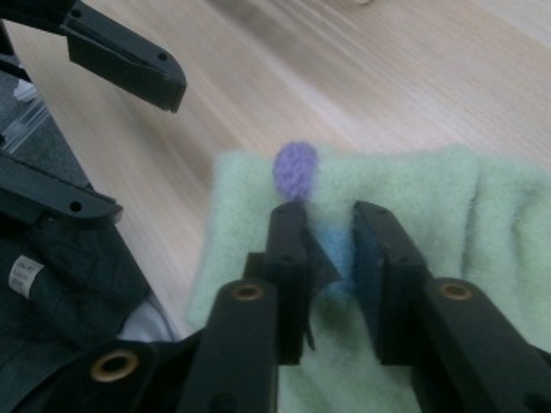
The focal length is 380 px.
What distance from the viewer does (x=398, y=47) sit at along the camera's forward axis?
6.39 inches

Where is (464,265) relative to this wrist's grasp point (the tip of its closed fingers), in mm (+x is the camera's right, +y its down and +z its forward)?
(52, 14, 16)

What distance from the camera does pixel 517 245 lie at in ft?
0.418

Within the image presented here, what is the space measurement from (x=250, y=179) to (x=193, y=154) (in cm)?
8.6

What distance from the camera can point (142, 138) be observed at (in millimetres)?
200

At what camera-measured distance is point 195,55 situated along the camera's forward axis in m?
0.202

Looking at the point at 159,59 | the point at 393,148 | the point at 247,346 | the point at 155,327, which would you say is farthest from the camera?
the point at 155,327

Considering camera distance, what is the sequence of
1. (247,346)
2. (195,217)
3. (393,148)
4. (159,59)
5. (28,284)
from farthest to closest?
1. (28,284)
2. (195,217)
3. (393,148)
4. (159,59)
5. (247,346)

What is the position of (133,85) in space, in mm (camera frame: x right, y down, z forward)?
(-50, -43, 135)

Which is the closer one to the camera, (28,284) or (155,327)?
(155,327)

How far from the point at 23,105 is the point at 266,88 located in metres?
1.419

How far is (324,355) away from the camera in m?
0.109

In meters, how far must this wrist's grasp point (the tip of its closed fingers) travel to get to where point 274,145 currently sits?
0.070

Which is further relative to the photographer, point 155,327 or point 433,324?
point 155,327

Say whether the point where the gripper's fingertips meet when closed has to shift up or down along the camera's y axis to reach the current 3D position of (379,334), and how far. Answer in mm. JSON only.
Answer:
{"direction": "down", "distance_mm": 20}

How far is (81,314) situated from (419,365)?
0.926 feet

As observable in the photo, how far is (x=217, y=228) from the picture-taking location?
0.349ft

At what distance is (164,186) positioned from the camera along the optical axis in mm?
187

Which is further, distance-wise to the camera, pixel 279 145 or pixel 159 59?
pixel 279 145

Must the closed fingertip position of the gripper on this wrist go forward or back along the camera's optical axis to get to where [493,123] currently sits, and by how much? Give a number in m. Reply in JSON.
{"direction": "forward", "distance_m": 0.029}

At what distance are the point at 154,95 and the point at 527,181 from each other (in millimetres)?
139

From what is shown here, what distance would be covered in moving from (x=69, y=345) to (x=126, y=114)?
0.164 meters

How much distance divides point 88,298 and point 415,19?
0.292 meters

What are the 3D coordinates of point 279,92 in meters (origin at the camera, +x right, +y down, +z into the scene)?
(0.002, -0.054, 0.178)

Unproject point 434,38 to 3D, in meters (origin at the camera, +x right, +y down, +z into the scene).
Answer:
(0.069, -0.073, 0.158)

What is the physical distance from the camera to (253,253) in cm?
8.7

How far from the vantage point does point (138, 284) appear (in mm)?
286
